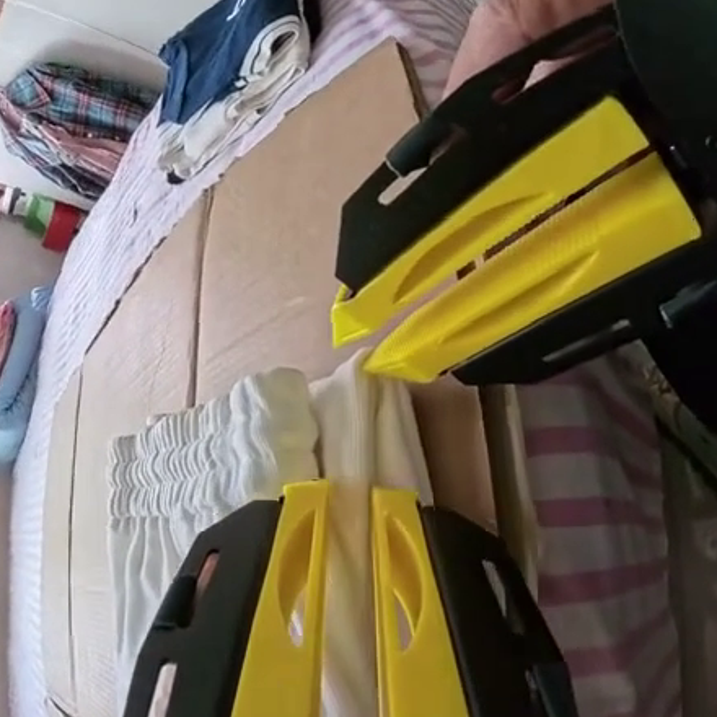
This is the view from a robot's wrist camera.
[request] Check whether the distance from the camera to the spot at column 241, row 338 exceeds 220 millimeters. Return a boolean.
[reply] True
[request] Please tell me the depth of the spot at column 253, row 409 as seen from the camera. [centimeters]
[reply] 24.7 centimeters
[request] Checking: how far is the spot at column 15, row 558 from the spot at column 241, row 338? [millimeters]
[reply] 1872 millimeters
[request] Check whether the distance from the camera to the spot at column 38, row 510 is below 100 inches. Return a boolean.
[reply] True
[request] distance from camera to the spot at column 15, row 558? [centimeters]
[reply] 146.2 centimeters
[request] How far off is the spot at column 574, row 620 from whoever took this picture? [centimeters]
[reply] 20.6 centimeters
